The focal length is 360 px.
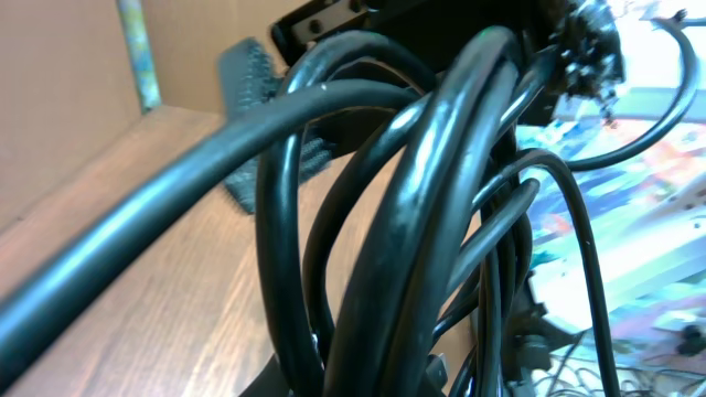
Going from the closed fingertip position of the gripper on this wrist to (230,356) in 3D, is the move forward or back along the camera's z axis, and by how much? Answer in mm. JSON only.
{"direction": "forward", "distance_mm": 367}

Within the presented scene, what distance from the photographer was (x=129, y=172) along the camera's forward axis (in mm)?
703

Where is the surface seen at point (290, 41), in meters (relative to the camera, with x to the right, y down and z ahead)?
(-0.030, -0.074, 0.168)

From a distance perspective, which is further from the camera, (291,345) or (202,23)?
(202,23)

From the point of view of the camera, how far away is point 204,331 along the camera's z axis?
1.584 feet

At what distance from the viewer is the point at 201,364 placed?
1.476 feet

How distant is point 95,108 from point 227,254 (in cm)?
43.0

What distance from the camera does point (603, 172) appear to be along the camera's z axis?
92.2cm

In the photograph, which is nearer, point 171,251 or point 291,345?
point 291,345

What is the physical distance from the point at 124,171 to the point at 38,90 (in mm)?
184

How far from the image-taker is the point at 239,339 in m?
0.482

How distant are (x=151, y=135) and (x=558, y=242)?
45.44 inches

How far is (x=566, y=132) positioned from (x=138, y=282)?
94.2cm

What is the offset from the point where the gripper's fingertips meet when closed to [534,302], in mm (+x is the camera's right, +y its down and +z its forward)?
(195, 78, 289)

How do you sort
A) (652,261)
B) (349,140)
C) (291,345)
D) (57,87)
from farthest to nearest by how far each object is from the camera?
1. (57,87)
2. (652,261)
3. (349,140)
4. (291,345)

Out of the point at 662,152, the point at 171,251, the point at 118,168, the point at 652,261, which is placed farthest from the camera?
the point at 662,152

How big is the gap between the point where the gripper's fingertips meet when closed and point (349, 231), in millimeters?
573

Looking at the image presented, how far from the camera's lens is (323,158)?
0.527 ft

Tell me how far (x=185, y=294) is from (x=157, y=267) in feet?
0.241

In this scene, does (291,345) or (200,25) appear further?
(200,25)

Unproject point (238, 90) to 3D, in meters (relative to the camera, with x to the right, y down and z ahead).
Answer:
(-0.042, -0.040, 0.132)

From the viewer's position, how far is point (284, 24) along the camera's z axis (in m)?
0.166

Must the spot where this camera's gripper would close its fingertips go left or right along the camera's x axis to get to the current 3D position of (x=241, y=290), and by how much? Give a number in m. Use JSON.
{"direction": "left", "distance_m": 0.169}

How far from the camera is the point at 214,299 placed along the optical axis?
1.713 feet

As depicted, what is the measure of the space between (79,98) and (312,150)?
731 millimetres

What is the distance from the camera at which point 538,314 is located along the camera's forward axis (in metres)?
0.373

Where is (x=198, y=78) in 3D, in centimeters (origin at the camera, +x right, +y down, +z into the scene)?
(-38.0, -29.2, 86.8)
